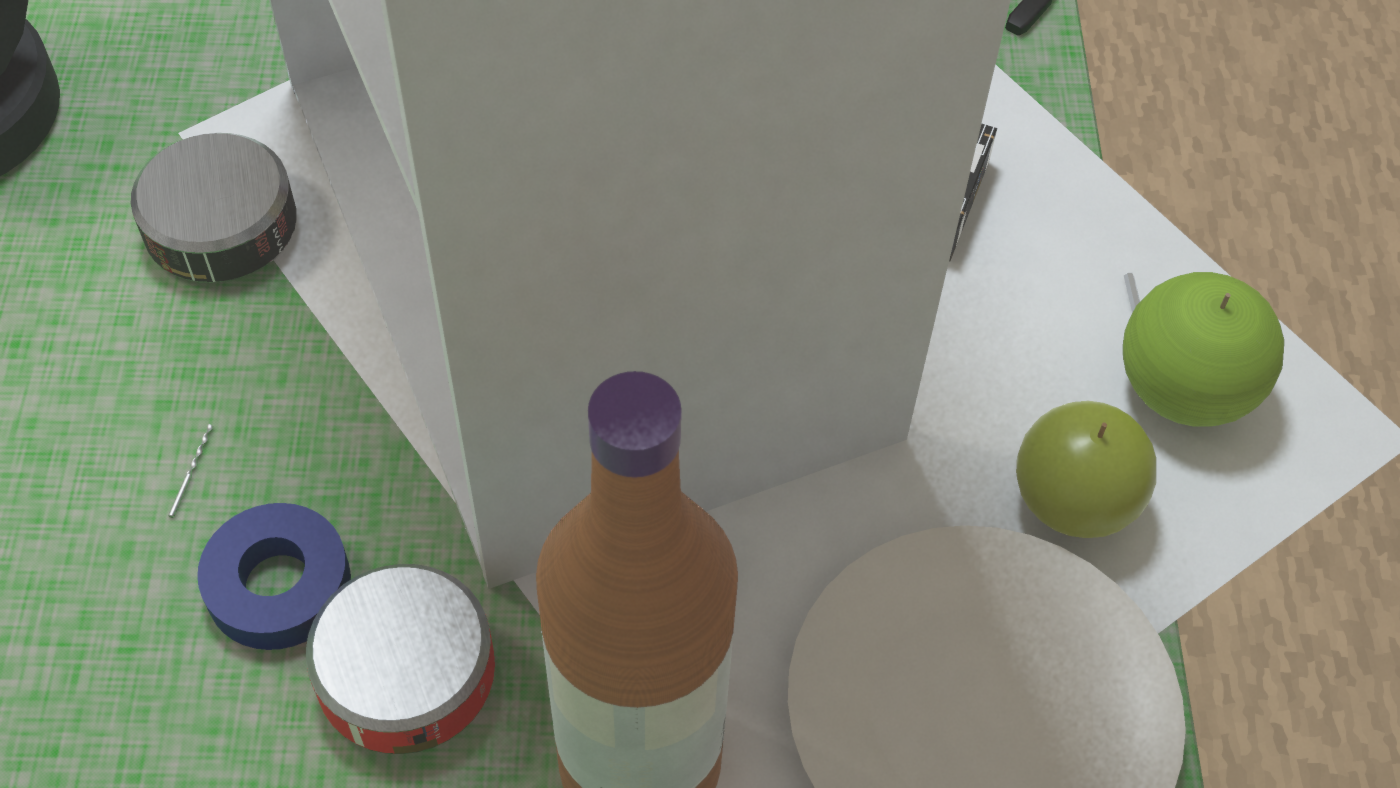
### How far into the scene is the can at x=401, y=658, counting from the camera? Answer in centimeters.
79.0 centimeters

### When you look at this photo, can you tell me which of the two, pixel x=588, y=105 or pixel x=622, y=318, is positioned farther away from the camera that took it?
pixel x=622, y=318

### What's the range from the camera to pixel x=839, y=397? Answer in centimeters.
83.5 centimeters

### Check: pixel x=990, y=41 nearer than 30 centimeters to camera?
no

